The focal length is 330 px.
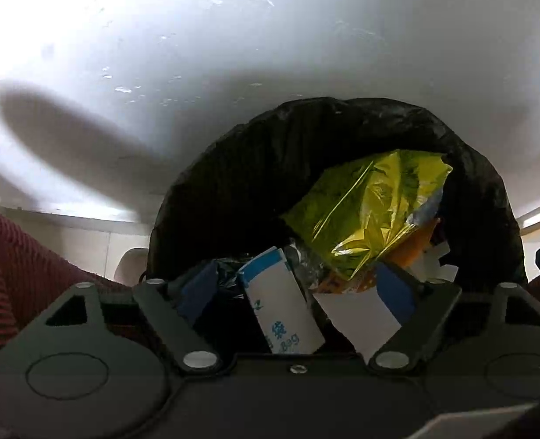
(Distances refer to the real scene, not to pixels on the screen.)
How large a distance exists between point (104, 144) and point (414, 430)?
0.36 m

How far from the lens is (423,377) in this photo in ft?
0.17

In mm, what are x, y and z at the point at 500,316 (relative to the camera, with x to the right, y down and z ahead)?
(59, 27, 67)

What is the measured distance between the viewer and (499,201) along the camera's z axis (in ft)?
0.77

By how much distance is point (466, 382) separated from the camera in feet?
0.15

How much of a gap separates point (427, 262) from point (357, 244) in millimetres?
112

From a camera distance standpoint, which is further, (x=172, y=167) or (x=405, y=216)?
(x=172, y=167)

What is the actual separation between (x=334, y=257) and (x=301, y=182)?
8.1 centimetres

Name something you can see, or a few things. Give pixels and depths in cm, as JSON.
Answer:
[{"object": "white glossy tabletop", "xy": [257, 41], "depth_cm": 18.7}]

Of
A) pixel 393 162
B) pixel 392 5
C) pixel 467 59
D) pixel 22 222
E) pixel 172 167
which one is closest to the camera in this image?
pixel 392 5

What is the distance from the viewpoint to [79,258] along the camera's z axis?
58.0 cm

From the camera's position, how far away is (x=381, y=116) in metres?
0.24

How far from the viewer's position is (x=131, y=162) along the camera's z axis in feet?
1.17

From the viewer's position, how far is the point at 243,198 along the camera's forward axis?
0.27 meters

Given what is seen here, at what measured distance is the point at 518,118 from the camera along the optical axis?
0.753ft

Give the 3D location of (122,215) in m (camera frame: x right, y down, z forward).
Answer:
(-0.265, -0.002, 0.548)

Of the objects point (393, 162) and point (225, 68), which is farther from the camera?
point (393, 162)

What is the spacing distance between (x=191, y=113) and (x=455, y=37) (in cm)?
21.6
